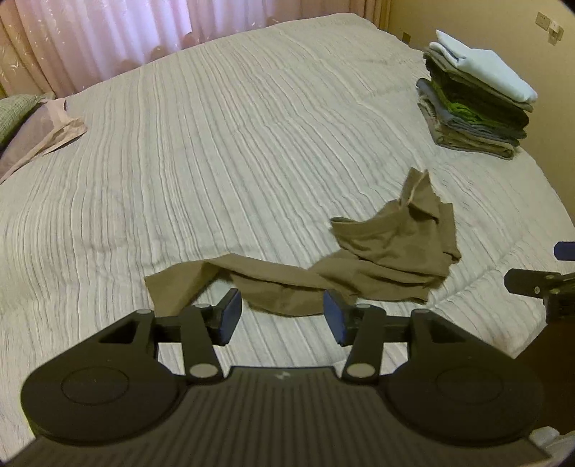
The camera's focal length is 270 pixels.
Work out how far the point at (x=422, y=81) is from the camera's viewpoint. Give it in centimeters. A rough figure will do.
60 centimeters
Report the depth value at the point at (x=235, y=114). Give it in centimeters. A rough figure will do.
61 centimeters
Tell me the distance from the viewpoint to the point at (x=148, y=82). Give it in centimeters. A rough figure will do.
73 centimeters
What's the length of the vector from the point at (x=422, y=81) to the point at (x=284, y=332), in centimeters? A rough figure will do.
75 centimeters
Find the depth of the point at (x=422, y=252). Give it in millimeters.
418 millimeters
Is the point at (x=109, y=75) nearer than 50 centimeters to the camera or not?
no
